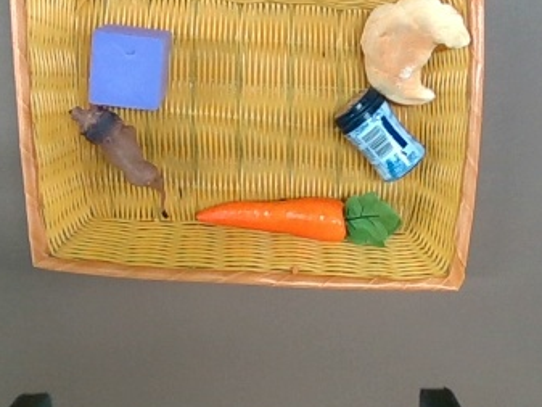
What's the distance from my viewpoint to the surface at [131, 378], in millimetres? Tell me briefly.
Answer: It's 655 millimetres away.
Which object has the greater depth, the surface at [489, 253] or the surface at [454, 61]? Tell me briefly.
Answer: The surface at [489, 253], I'd say.
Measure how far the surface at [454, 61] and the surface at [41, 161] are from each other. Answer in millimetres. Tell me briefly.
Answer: Straight line: 370 millimetres.
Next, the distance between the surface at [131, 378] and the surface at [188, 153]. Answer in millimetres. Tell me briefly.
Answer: ~246 millimetres
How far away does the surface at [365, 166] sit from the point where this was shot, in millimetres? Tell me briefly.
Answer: 592 millimetres.
